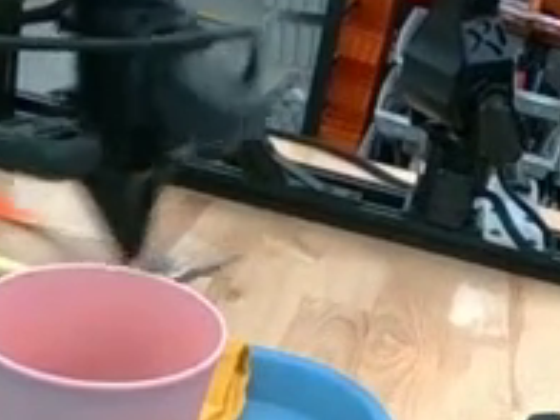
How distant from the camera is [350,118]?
264.4 cm

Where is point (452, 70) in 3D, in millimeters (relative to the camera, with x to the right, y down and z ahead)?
(123, -98, 650)

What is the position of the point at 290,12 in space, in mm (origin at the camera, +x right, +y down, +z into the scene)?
(45, -555, 2740)

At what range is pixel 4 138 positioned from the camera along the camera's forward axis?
1.613 ft

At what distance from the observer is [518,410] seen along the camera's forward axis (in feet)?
1.706

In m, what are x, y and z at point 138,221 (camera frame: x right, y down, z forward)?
(-0.074, 0.008, 0.539)

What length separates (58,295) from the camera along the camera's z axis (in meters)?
0.355

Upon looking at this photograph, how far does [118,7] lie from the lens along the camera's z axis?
491 millimetres

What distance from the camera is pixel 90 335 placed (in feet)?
1.187

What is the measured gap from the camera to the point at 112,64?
19.49 inches

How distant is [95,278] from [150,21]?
17.7cm

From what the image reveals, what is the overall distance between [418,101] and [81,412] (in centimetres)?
43.2

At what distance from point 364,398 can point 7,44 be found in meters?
0.248

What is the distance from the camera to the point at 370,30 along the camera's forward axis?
2.547m

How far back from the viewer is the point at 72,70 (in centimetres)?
52.9
